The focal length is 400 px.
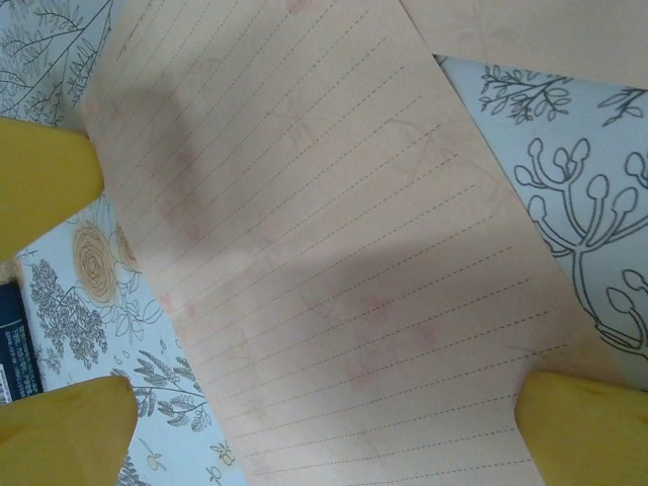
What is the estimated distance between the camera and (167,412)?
0.596 feet

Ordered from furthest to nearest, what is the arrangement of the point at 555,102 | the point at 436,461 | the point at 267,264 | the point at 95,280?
the point at 95,280
the point at 267,264
the point at 436,461
the point at 555,102

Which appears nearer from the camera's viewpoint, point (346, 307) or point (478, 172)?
point (478, 172)

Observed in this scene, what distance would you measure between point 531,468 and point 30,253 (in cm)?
27.1

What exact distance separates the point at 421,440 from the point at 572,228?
0.227 ft

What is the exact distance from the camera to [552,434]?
8.5cm

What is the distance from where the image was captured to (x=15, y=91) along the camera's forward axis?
0.205 metres

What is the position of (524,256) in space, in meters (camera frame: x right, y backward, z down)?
(0.043, -0.086, 0.003)

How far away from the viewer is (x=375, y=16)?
0.094 metres

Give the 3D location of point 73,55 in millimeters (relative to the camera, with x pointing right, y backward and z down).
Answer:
(-110, -169, -81)

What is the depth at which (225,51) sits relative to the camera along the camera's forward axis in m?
0.122

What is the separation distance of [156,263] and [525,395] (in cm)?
14.0

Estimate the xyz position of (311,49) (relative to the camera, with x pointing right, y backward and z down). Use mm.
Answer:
(-4, -105, -52)

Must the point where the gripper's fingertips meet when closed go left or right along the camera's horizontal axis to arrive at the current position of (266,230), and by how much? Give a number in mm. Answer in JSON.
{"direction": "left", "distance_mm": 20}

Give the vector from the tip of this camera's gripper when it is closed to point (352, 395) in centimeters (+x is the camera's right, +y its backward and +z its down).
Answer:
(0.7, -2.6, 1.1)

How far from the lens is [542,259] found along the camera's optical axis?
8.4 centimetres

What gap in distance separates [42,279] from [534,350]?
0.851 ft

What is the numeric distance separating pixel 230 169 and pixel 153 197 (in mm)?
46

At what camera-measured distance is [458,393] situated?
0.101m

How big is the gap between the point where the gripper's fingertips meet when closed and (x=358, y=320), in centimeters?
2.5

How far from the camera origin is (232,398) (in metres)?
0.152

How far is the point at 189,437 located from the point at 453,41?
18.2 centimetres

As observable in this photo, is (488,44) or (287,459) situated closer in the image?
(488,44)

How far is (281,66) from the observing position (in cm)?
11.1

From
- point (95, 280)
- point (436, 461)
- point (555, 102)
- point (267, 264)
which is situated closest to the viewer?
point (555, 102)

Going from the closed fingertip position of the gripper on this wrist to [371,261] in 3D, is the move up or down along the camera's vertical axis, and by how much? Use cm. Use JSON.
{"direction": "up", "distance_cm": 3.0}
